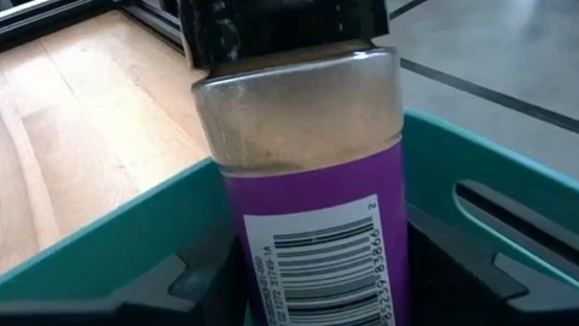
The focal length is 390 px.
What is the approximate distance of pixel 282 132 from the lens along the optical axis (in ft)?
0.23

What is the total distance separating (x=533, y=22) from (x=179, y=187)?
7.611 feet

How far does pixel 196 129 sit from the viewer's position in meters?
0.28

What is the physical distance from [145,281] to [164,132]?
23.4 cm

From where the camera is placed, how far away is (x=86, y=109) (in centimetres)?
32.7

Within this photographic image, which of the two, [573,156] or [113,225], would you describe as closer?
[113,225]

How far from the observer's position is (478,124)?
1466 millimetres

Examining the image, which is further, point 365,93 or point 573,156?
point 573,156

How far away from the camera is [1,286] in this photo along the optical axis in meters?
0.11

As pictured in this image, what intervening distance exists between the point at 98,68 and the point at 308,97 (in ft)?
1.26

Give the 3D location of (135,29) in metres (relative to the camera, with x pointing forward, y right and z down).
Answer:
(0.455, -0.181, -0.158)

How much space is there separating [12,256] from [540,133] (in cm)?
156.7

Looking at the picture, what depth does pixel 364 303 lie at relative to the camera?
0.08 metres

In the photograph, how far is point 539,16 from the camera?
2.00 meters

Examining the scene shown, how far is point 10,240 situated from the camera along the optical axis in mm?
225

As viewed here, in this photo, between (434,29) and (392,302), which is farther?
(434,29)

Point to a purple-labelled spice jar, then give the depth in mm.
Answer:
(301,144), 70 mm

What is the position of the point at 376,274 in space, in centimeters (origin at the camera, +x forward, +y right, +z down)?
(7.7, 1.7, 2.2)
